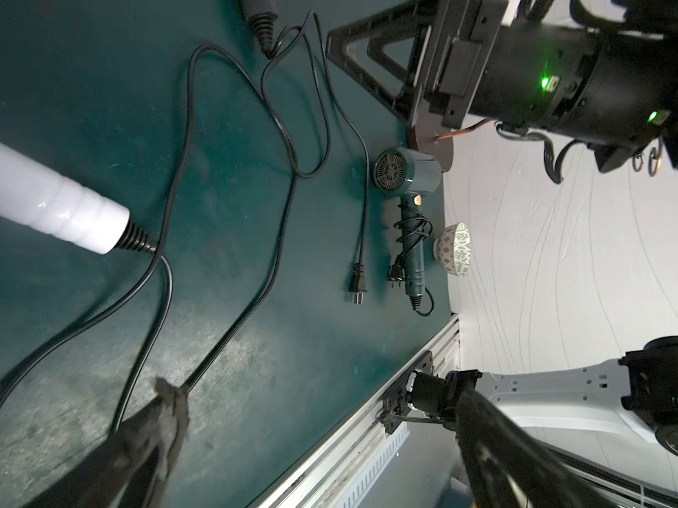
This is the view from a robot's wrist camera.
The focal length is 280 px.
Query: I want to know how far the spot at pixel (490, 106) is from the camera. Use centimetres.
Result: 18.7 cm.
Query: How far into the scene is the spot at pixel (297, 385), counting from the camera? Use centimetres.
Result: 34.7 cm.
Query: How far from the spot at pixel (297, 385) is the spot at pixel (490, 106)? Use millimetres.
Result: 323 mm.
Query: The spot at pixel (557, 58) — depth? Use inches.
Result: 6.6 in.
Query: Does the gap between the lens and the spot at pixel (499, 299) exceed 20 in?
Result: Yes.
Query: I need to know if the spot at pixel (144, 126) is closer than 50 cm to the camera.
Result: Yes.
